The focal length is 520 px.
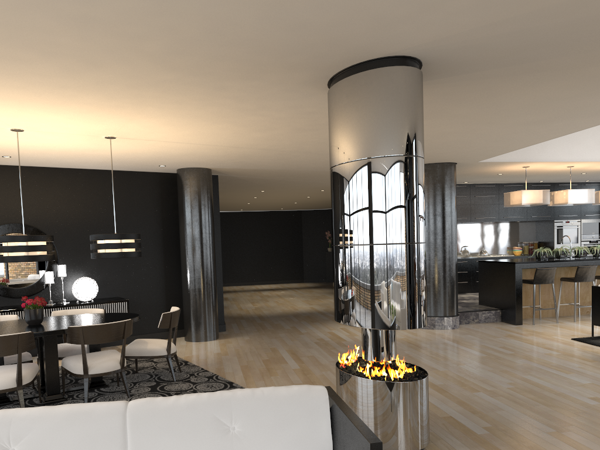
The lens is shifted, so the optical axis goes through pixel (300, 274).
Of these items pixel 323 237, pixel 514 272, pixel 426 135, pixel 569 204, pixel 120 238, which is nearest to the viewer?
pixel 120 238

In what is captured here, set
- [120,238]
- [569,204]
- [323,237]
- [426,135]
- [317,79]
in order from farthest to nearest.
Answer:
1. [323,237]
2. [569,204]
3. [426,135]
4. [120,238]
5. [317,79]

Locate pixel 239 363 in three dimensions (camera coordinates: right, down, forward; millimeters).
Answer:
(-768, 1138, 6613)

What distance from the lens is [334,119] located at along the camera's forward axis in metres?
3.84

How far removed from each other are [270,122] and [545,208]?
9.24 m

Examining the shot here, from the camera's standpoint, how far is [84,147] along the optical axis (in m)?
6.17

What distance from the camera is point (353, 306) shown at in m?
3.75

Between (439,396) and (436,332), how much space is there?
137 inches

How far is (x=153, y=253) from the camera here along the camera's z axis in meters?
8.40

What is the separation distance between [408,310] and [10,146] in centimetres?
507

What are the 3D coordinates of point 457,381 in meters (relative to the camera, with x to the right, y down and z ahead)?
(1.66, 1.13, 5.45)

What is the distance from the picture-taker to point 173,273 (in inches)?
338

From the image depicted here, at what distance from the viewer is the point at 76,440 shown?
2303 millimetres

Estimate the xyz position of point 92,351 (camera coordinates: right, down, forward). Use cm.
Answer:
(-224, 83, 558)

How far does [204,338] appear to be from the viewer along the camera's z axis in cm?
820

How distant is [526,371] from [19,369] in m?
5.17

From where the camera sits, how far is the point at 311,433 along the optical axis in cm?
250

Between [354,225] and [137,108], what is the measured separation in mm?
2290

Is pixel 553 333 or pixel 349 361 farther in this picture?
pixel 553 333

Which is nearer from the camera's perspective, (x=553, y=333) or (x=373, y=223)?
(x=373, y=223)

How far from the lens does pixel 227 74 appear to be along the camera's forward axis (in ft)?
12.1

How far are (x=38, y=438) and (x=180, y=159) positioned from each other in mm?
5480
